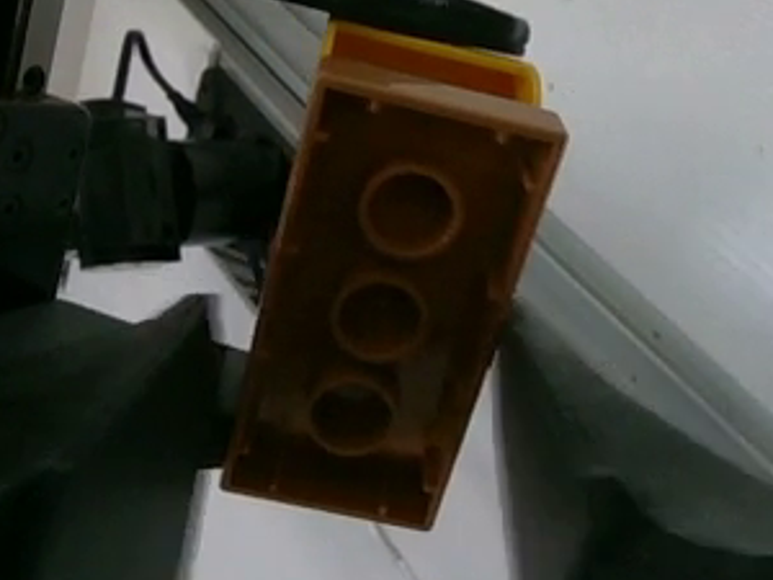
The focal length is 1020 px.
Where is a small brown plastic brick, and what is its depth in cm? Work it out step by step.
Position in the image: (423, 176)
Opposite edges: (270, 268), (500, 327)
Size in the image = √((500 − 270)² + (327 − 268)²) = 237 px
True size ≈ 3.1 cm
Depth = focal length × true size ÷ size in the image = 1020 × 3.1 ÷ 237 = 13.3 cm
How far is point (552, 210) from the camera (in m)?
0.439
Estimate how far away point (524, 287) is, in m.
0.455
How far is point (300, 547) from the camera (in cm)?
61.1
